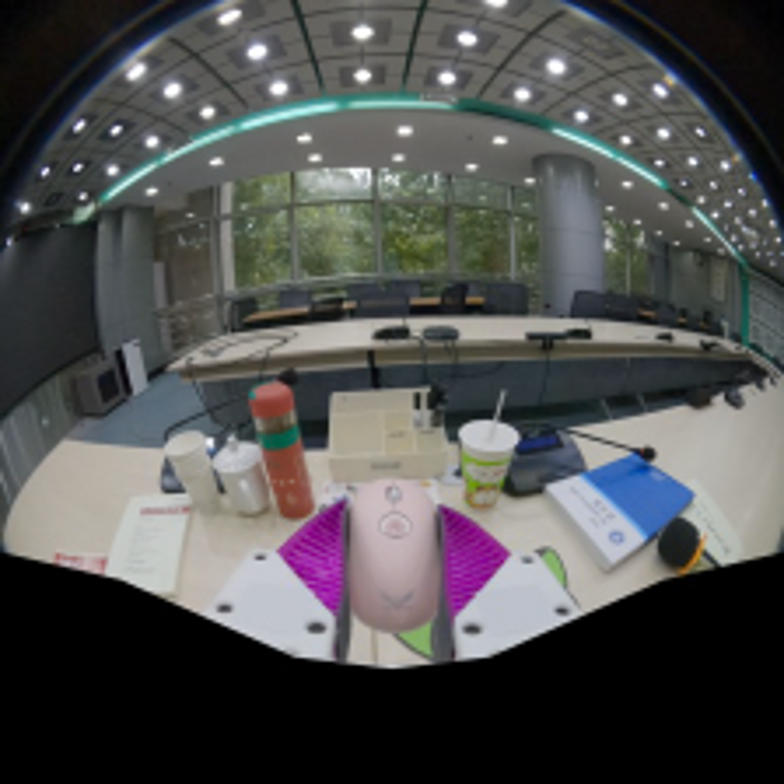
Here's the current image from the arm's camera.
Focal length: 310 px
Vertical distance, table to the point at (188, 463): 4.5 inches
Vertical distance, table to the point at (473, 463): 3.9 inches
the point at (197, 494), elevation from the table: 1.9 inches
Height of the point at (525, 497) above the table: 0.0 inches
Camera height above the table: 14.2 inches
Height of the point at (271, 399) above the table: 8.3 inches
